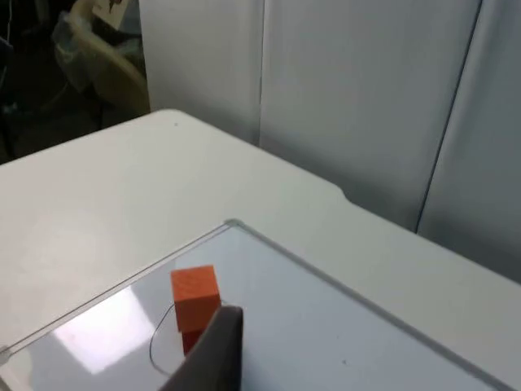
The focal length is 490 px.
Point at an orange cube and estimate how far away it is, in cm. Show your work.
Location: (194, 285)
Opposite edges: (192, 268), (201, 329)
Size in the image = sqrt((201 - 192)^2 + (329 - 268)^2) = 62 px
Real size: about 6.8 cm
Distance from the camera = focal length * real size / size in the image = 490 * 6.8 / 62 = 53.7 cm
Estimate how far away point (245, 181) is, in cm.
93.0
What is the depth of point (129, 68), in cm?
194.6
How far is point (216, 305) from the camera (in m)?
0.540
